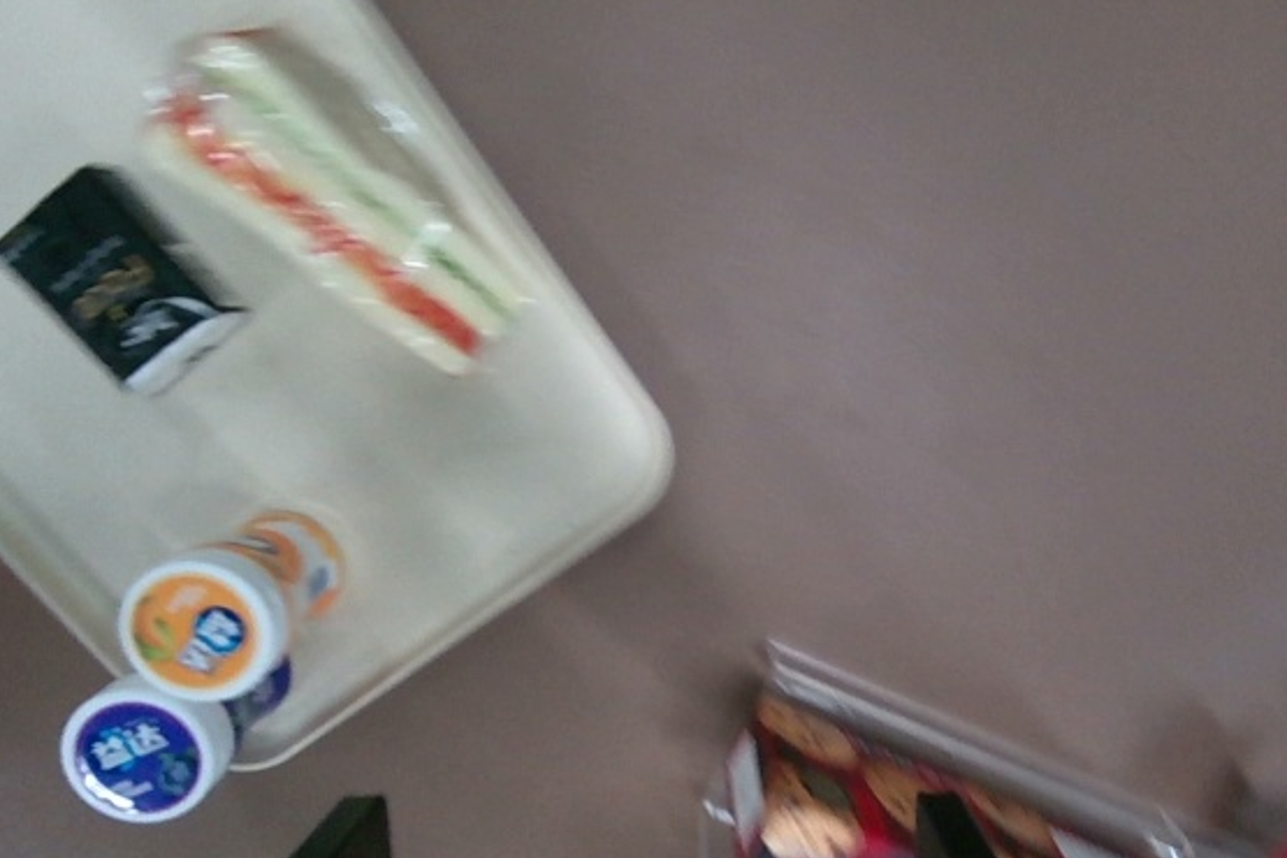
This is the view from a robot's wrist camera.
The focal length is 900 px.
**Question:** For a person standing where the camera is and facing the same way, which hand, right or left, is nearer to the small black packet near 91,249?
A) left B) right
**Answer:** A

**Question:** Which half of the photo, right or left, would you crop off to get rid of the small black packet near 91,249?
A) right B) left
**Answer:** B

